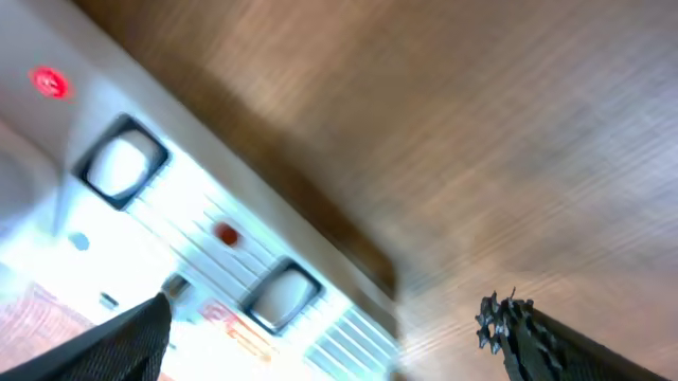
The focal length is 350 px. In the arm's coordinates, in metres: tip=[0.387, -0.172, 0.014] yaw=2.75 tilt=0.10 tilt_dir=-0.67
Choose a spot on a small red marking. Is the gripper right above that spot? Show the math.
Small red marking: pixel (50, 83)
Where the gripper would land: (336, 305)
Gap right in the picture ≈ -0.067 m
Gap up in the picture ≈ 0.061 m
Picture right, in the arm's axes = (cos(yaw), sin(yaw)) = (cos(2.75), sin(2.75)) = (-0.924, 0.382)
Picture up, in the arm's axes = (-sin(yaw), cos(yaw)) = (-0.382, -0.924)
Move = gap right × picture right + gap up × picture up = -0.067 × (-0.924, 0.382) + 0.061 × (-0.382, -0.924) = (0.039, -0.082) m
Target = tip + move = (0.387, -0.172) + (0.039, -0.082) = (0.426, -0.254) m
Distance to move = √(0.039² + (-0.082)²) = 0.091 m
Lined up (within 0.02 m)? 0.091 ≥ 0.02, so no
